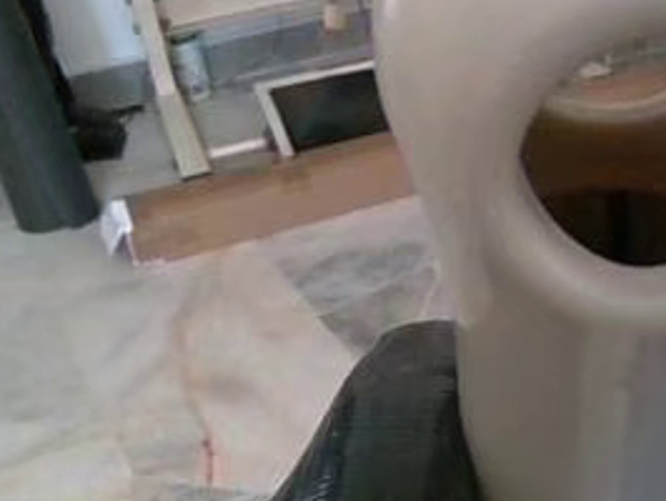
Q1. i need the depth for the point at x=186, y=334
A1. 1.40 meters

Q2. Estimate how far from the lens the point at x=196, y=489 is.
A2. 1.15 meters

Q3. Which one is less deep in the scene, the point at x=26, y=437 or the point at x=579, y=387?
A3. the point at x=579, y=387

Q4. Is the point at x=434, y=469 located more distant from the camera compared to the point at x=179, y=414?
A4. no

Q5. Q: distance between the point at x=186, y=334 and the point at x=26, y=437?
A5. 0.24 meters

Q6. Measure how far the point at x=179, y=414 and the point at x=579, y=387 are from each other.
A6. 1.23 meters

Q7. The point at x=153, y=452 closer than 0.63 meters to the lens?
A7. no

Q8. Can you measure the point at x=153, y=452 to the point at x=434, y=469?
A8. 1.19 meters

